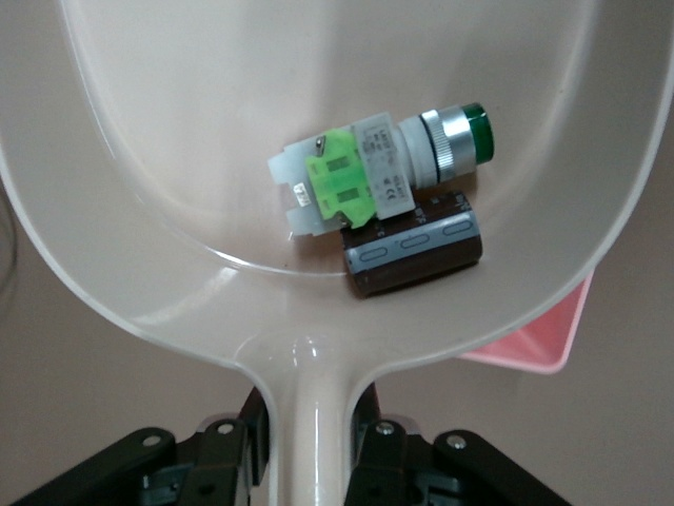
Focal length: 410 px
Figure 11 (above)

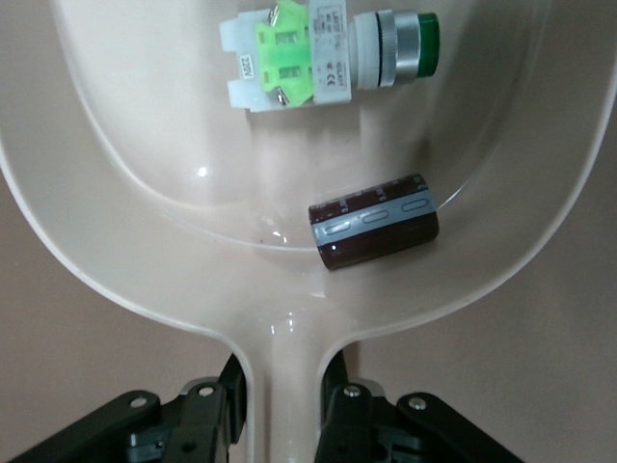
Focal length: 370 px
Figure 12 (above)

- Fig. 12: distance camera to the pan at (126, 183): 183 mm
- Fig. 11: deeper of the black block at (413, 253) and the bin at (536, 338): the bin
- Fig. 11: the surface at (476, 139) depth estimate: 170 mm
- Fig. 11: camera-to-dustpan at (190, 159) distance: 187 mm
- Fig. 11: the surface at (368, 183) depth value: 176 mm
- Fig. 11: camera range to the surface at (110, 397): 443 mm
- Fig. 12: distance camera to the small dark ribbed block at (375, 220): 175 mm
